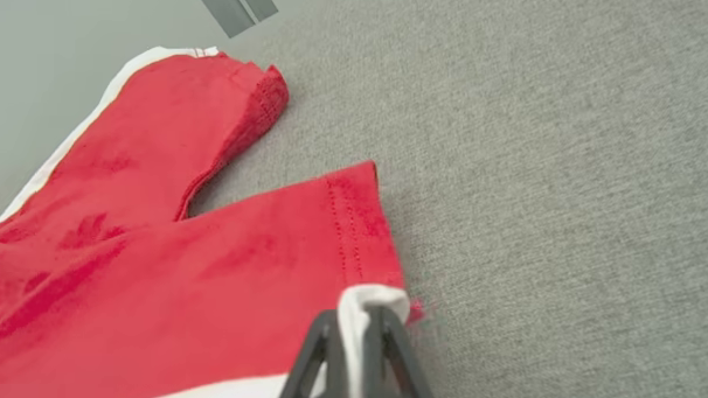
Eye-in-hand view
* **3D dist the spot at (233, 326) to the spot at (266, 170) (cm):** 10.6
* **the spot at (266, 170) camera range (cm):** 27.3
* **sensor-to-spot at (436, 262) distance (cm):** 19.0
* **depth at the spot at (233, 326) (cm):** 18.2
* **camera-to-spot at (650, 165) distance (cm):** 17.7
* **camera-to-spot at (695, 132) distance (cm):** 17.7
